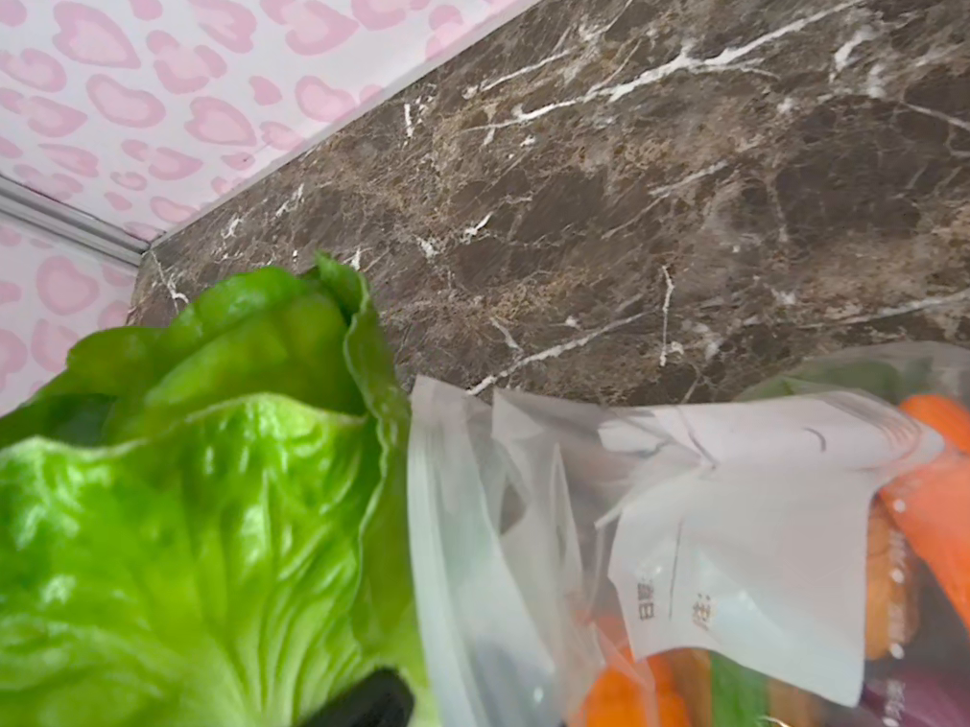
[request] Need to know: does aligning with the lettuce @ (94, 713) require a leftward move of the jaws? Answer yes or no.
[reply] Yes.
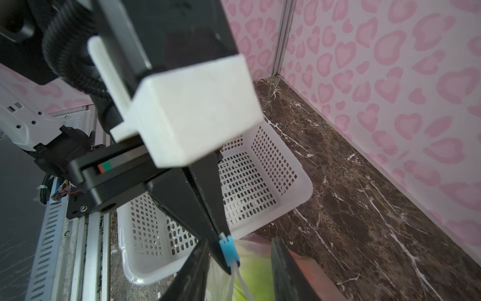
[request] Need to know: does aligning with the white basket @ (266, 183) require a leftward move of the jaws? Answer yes or no.
[reply] No.
